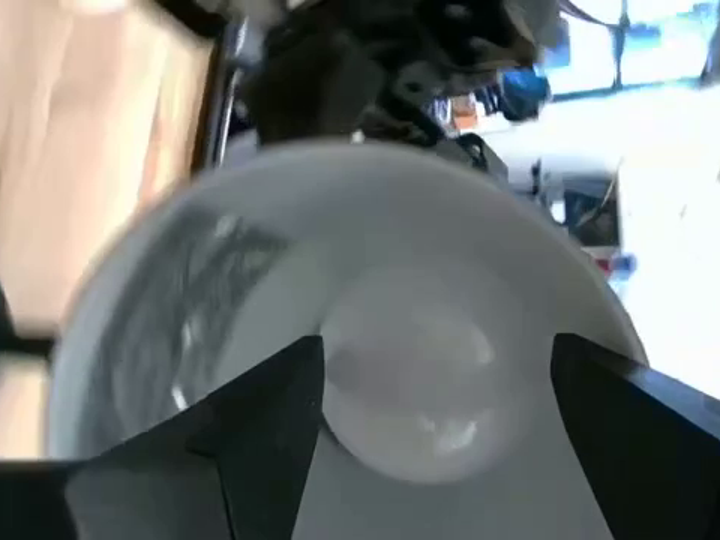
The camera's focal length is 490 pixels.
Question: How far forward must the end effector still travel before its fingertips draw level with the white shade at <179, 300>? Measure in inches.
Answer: around 0.5 in

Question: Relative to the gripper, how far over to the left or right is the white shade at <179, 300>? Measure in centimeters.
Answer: left by 6.3 cm

